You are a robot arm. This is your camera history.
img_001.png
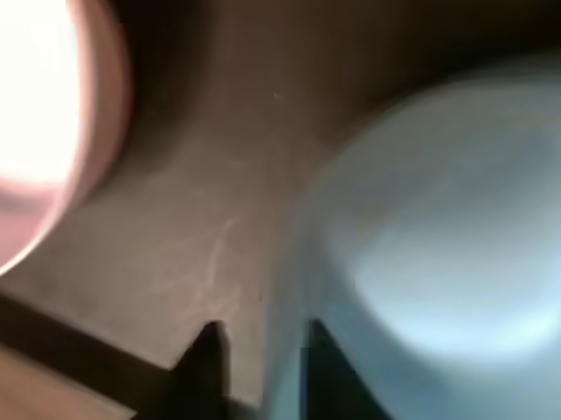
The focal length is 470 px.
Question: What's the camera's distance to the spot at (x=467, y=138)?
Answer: Approx. 5.4 inches

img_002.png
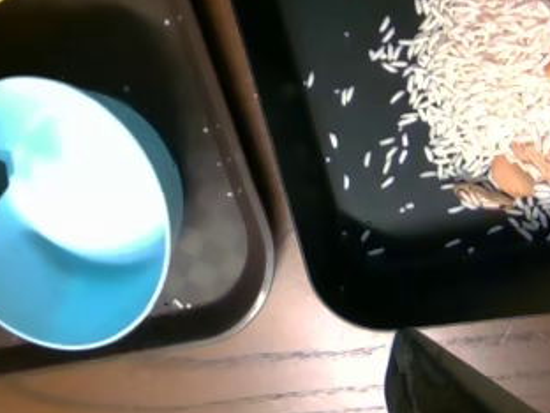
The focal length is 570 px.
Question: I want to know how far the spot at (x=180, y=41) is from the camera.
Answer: Approx. 9.7 inches

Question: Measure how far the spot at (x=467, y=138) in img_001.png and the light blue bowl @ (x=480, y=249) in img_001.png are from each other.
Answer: Approx. 1.3 inches

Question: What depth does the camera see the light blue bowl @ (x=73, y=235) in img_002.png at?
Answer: Approx. 10.7 inches

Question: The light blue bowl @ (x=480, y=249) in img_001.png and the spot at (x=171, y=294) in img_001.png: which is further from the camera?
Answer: The spot at (x=171, y=294) in img_001.png

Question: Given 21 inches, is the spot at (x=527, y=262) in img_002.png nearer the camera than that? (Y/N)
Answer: Y

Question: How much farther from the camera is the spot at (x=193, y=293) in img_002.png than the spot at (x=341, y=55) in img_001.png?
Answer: 5.3 inches

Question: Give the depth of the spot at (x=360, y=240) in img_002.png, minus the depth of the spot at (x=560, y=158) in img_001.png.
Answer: 4.8 inches

